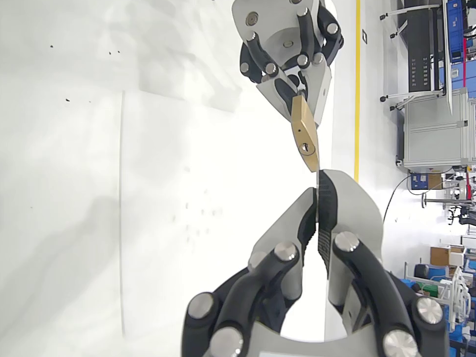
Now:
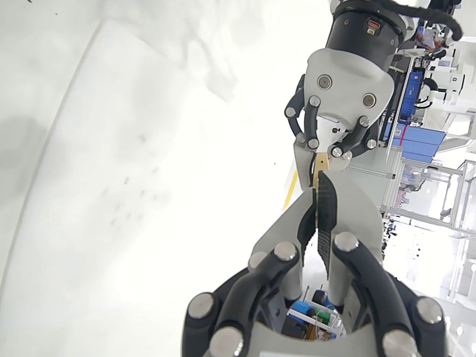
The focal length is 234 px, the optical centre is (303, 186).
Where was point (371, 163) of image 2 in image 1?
[434, 117]
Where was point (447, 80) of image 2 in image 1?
out of view
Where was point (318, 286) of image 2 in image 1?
[417, 261]
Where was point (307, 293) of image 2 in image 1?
[406, 269]
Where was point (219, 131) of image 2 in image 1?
[247, 142]
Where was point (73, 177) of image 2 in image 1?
[145, 214]
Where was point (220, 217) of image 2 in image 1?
[274, 215]
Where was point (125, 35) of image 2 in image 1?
[144, 96]
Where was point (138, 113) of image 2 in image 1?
[176, 151]
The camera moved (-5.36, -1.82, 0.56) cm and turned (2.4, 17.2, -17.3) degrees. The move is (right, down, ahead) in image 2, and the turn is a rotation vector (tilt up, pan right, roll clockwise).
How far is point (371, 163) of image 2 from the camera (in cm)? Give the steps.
In image 1: (434, 117)
Lens distortion: small
Without the rotation = (434, 117) rotated by (-2.4, -17.2, 17.3) degrees = (364, 162)
Disparity in x = 364 - 371 = -7 px, too small to triangulate
Depth by eye ≈ 329.0 cm
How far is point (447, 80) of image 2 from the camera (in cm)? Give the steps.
In image 1: out of view, so can't triangulate
Depth by eye ≈ 366.0 cm
